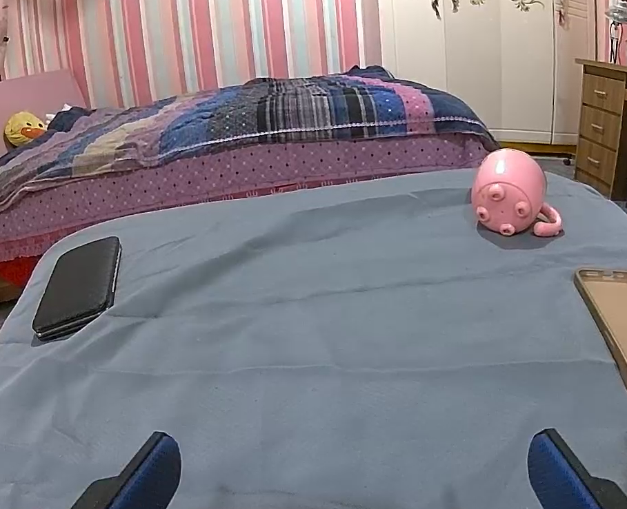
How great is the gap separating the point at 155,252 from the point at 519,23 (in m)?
2.81

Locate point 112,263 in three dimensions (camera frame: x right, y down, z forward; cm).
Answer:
(-20.1, 0.3, 39.4)

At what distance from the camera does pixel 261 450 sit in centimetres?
20.0

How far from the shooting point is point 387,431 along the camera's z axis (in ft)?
0.66

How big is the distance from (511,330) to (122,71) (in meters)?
3.39

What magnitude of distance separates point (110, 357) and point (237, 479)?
152mm

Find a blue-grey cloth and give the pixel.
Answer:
(352,375)

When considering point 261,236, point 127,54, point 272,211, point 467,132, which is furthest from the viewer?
point 127,54

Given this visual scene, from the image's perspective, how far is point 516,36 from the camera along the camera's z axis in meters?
2.30

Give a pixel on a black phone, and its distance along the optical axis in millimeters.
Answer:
(77, 286), 361 millimeters

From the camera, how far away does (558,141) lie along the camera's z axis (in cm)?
259.7

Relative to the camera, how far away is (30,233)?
1.26 m

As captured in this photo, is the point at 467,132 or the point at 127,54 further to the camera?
the point at 127,54

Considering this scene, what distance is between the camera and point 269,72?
9.705 feet

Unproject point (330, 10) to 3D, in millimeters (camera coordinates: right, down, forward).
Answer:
(81, -1808, 2770)

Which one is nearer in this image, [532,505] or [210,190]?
[532,505]

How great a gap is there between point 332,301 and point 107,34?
3.37 meters

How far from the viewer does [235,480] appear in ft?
0.61

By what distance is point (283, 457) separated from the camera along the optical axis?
19.5 cm
